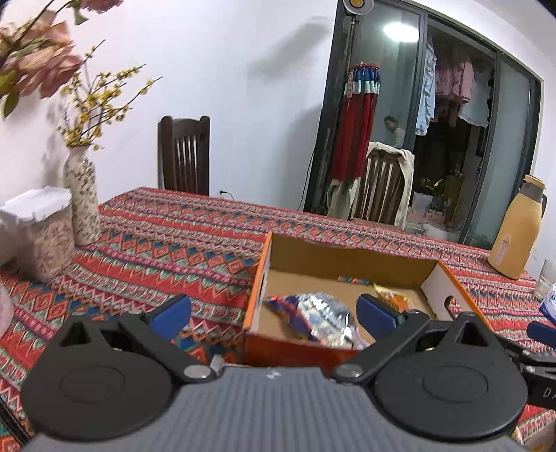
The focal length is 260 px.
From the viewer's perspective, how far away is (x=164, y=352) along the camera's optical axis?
0.216 feet

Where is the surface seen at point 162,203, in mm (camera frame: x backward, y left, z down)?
(-650, 301, -76)

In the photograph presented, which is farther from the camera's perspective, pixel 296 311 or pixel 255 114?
pixel 255 114

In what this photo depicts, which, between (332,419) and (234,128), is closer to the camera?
(332,419)

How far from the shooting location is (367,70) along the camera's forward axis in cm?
124.4

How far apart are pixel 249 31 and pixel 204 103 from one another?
33.24 inches

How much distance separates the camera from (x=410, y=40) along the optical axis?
4.932 feet

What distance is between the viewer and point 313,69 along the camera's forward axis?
1629mm

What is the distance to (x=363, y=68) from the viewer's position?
1.25 metres

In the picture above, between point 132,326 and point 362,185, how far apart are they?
5.525ft

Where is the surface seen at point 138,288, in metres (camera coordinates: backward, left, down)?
(-0.340, 0.200, 0.084)

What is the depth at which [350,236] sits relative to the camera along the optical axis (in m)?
0.64

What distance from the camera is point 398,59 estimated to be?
1609 mm

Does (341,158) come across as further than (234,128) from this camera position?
No

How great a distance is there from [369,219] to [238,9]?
1.60 meters

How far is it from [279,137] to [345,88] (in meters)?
0.63

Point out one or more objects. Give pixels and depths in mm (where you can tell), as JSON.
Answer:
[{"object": "small striped sweet", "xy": [362, 282], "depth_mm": 438}, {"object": "lidded jar", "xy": [42, 233]}, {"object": "speckled vase", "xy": [82, 200], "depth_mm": 373}, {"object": "silver-and-blue snack bag", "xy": [313, 318], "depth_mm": 303}, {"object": "open cardboard box", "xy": [342, 257], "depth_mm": 425}]

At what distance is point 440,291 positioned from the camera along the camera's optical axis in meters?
0.38
